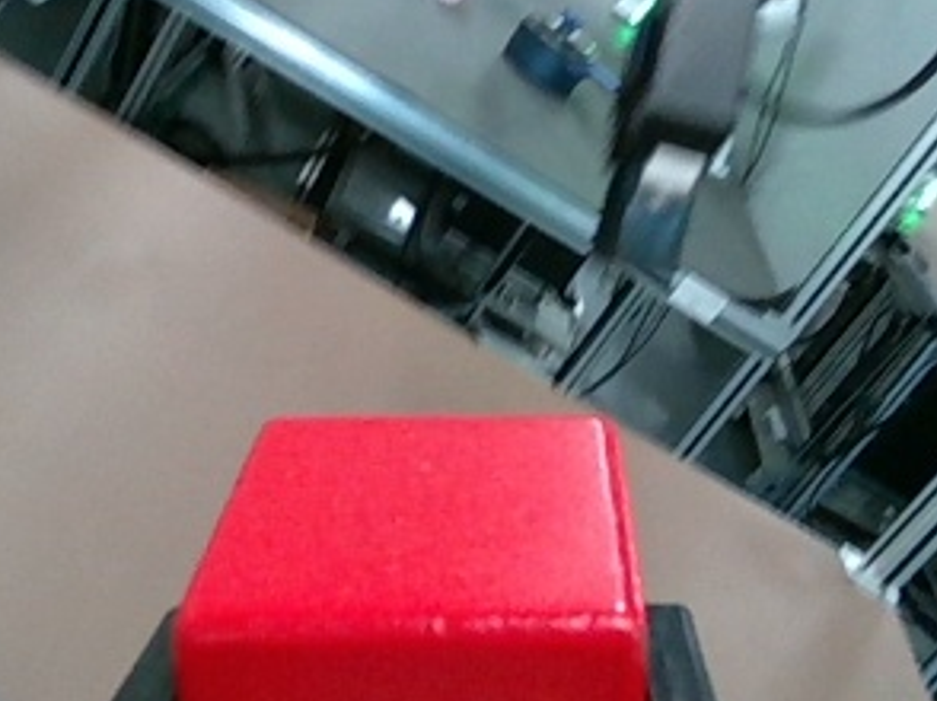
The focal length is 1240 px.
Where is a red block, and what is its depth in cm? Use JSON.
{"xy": [409, 613], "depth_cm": 12.6}
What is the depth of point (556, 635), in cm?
12.4
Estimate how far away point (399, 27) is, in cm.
197.4
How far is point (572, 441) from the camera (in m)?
0.160
